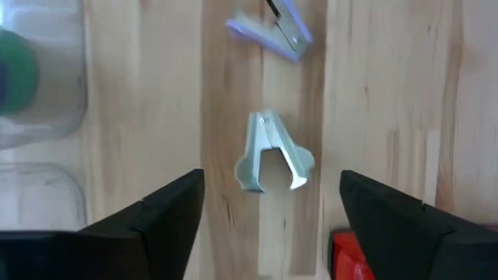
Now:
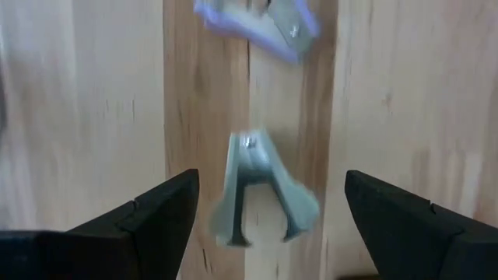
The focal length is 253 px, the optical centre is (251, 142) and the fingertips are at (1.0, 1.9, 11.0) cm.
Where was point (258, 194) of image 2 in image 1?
[270, 156]
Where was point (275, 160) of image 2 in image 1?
[283, 131]
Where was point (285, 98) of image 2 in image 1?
[289, 89]
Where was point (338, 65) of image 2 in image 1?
[328, 65]
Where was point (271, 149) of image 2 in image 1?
[279, 123]
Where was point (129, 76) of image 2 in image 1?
[176, 75]
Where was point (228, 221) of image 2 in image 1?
[249, 172]
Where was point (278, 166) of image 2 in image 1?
[285, 135]
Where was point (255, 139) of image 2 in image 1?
[268, 116]
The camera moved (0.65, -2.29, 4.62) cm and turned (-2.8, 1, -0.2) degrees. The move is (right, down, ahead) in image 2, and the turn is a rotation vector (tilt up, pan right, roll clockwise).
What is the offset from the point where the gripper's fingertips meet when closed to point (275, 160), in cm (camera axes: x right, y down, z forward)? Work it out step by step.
In image 1: (283, 131)
Lens distortion: small
With the camera's turn undone = (283, 131) rotated by (2.8, -1, 0.2) degrees = (279, 119)
Shift in y = 119 - 160 = -41 px
Pixels from centre = 119 - 142 = -23 px
Depth = (focal length × move down - pixels from centre × move ahead) / shift = (253 × (-2.29) - (-23) × 4.62) / (-41) = (-579.37 - (-106.26)) / (-41) = -473.11 / (-41) = 11.5 cm
Right of the camera = (x - centre x) × depth / focal length = (275 - 251) × 11.5 / 253 = 1.1 cm
Down from the camera = (y - centre y) × depth / focal length = (160 - 142) × 11.5 / 253 = 0.8 cm
From the fingertips = (right, down, depth) - fingertips = (1.1, 0.8, 11.5) - (1.0, 1.9, 11.0) = (0.1, -1.1, 0.5) cm
Between the fingers? maybe
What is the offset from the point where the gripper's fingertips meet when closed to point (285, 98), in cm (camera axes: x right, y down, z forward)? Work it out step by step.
In image 1: (289, 89)
Lens distortion: small
With the camera's turn undone = (289, 89) rotated by (2.8, -1, 0.2) degrees = (285, 76)
Shift in y = 76 - 98 = -22 px
Pixels from centre = 76 - 142 = -66 px
Depth = (focal length × move down - pixels from centre × move ahead) / shift = (253 × (-2.29) - (-66) × 4.62) / (-22) = (-579.37 - (-304.92)) / (-22) = -274.45 / (-22) = 12.5 cm
Right of the camera = (x - centre x) × depth / focal length = (285 - 251) × 12.5 / 253 = 1.7 cm
Down from the camera = (y - centre y) × depth / focal length = (98 - 142) × 12.5 / 253 = -2.2 cm
From the fingertips = (right, down, depth) - fingertips = (1.7, -2.2, 12.5) - (1.0, 1.9, 11.0) = (0.7, -4.1, 1.5) cm
Between the fingers? no
